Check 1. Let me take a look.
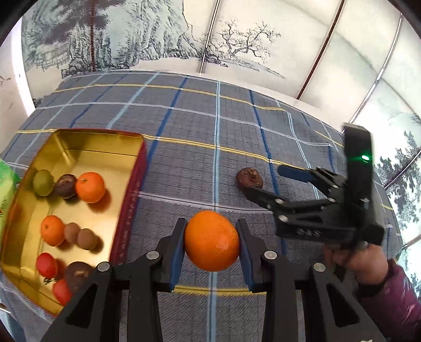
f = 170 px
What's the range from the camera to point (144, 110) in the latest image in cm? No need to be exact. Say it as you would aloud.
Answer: Thirty-two centimetres
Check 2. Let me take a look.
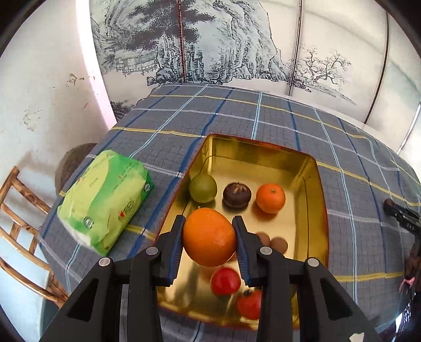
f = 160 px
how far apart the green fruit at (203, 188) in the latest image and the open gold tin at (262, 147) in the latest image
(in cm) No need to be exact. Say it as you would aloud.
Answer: Eleven centimetres
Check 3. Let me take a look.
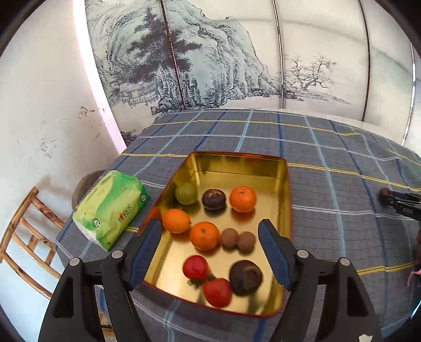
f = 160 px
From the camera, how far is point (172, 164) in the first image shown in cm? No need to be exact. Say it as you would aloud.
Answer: Twenty-five centimetres
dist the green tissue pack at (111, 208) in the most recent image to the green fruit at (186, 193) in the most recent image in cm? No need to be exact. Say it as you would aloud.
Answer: Thirteen centimetres
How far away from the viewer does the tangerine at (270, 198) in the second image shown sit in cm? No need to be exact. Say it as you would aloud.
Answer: Nineteen centimetres
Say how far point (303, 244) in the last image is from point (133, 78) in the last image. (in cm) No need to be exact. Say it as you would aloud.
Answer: Ninety-six centimetres
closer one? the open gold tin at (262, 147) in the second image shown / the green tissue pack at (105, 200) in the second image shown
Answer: The green tissue pack
